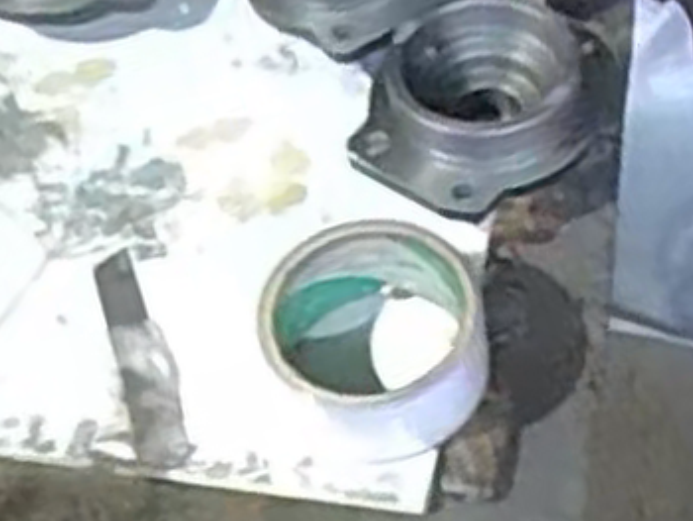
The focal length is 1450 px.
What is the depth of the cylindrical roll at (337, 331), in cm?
59.7
